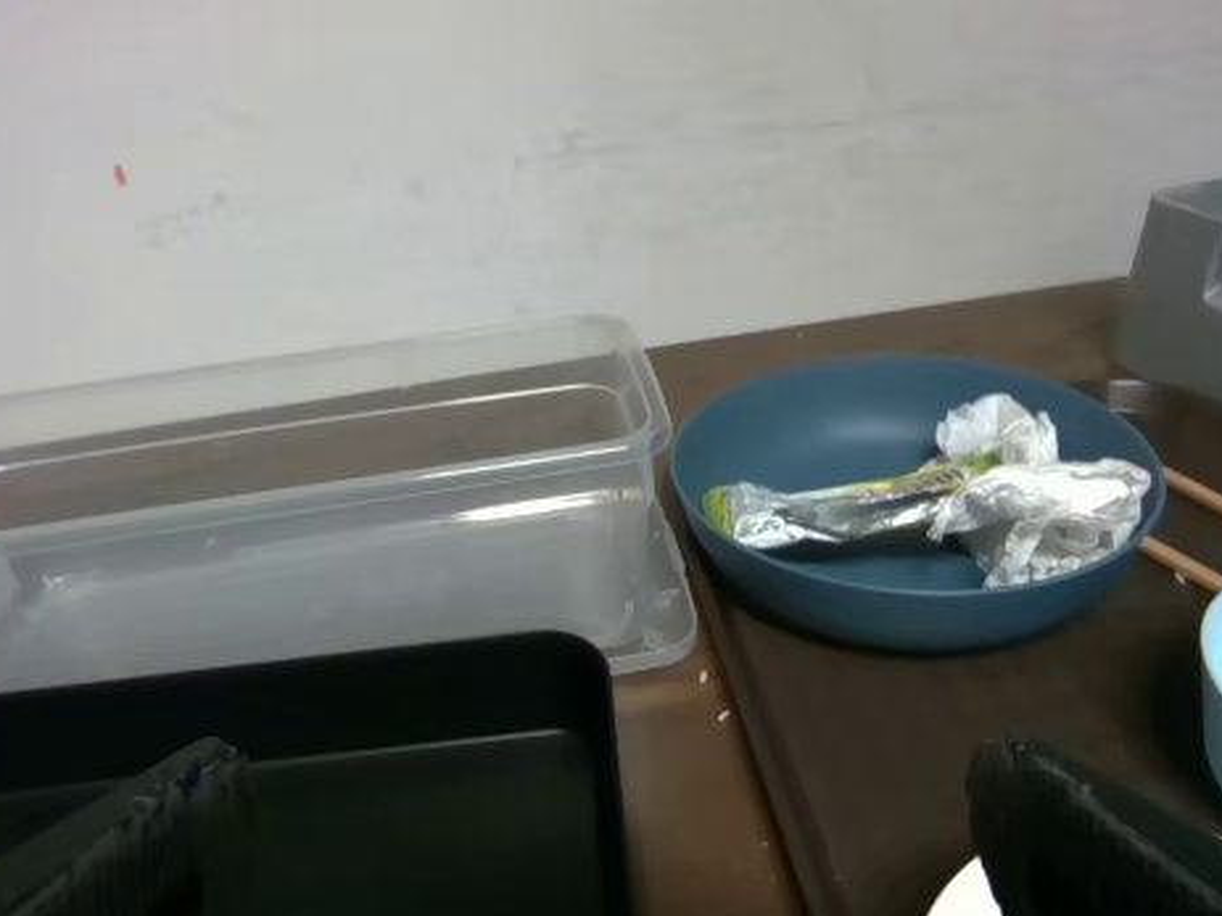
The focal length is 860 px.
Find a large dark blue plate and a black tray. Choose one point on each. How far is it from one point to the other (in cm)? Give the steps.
Large dark blue plate: pixel (824, 423), depth ≈ 46.1 cm
Black tray: pixel (431, 751), depth ≈ 31.8 cm
Difference across the image ≈ 22.4 cm
Depth difference = 46.1 - 31.8 = 14.3 cm
Total distance = sqrt(difference across the image^2 + depth difference^2) = sqrt(22.4^2 + 14.3^2) = 26.6 cm
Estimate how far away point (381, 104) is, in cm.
52.4
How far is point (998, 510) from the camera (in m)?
0.33
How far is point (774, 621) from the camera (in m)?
0.36
